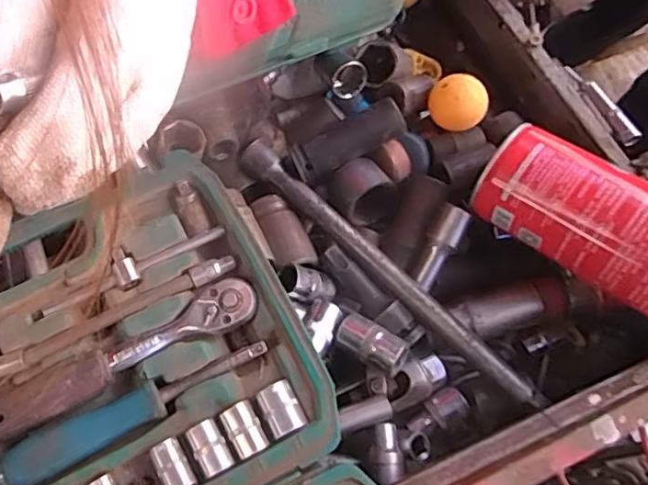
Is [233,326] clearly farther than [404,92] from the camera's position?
No

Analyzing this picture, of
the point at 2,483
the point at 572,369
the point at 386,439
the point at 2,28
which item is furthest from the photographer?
the point at 572,369

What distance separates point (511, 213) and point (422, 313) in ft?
0.267

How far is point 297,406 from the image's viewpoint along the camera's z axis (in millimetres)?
321

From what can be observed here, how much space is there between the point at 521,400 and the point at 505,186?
0.126 metres

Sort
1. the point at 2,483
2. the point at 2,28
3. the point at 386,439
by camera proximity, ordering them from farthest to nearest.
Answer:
the point at 386,439 > the point at 2,483 > the point at 2,28

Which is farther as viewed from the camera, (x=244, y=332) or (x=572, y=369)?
(x=572, y=369)

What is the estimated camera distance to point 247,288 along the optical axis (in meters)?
0.339

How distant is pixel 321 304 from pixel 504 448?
12.6 centimetres

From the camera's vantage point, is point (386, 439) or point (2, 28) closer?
point (2, 28)

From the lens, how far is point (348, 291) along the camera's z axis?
1.326 feet

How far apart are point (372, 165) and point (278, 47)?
10.3 cm

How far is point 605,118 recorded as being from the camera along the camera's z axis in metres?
0.435

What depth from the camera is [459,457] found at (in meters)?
0.348

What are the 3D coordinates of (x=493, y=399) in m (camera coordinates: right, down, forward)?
(0.100, 0.094, 0.395)

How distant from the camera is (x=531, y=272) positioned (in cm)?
42.4

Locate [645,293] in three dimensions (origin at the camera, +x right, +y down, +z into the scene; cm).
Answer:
(16.9, 2.6, 35.5)

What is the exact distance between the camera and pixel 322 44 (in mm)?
410

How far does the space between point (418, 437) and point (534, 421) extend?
0.213 feet

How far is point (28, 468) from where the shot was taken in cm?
29.5

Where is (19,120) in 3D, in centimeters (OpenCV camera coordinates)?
(-8.1, -3.3, 15.4)

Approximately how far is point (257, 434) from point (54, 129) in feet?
0.672

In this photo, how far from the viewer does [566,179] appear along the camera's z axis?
0.364 metres
